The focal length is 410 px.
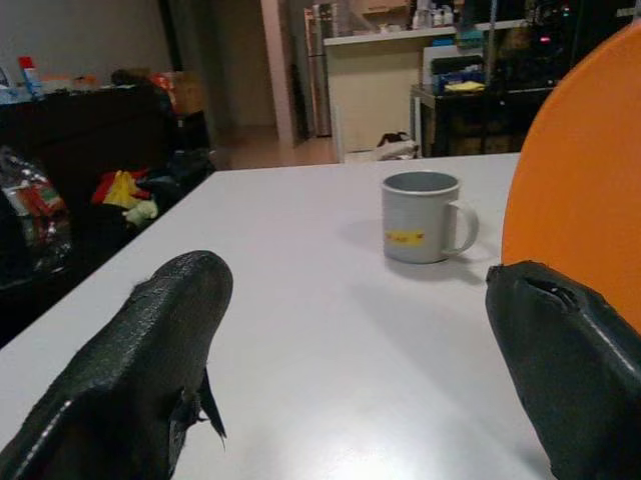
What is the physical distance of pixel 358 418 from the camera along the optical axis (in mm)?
260

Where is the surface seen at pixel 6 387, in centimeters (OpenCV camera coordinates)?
(-24.8, 11.4, 31.7)

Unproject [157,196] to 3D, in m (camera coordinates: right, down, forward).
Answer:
(-0.552, -0.147, 1.343)

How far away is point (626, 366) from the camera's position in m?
0.061

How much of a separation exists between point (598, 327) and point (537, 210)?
0.153 meters

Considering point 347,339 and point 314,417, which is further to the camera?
point 347,339

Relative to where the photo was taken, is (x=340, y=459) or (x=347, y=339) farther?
(x=347, y=339)

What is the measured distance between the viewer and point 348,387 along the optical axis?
28.5cm

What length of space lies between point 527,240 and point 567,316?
14.8cm

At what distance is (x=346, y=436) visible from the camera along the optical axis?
0.248 m

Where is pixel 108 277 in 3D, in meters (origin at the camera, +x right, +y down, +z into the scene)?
(-0.254, 0.043, 0.476)

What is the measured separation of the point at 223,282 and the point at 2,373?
0.349 meters

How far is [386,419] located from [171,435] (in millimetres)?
215

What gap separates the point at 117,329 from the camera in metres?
0.065

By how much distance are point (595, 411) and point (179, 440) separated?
0.226ft

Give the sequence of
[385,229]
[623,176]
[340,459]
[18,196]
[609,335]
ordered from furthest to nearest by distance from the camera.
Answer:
[18,196] > [385,229] > [340,459] > [623,176] > [609,335]

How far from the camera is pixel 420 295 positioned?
38.0 centimetres

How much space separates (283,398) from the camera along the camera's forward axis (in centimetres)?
28.1

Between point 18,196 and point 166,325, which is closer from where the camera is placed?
point 166,325

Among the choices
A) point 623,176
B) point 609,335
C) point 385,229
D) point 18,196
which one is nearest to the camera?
point 609,335

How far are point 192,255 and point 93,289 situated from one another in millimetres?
431

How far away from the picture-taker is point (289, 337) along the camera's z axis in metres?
0.342

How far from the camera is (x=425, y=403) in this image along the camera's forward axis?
0.874ft
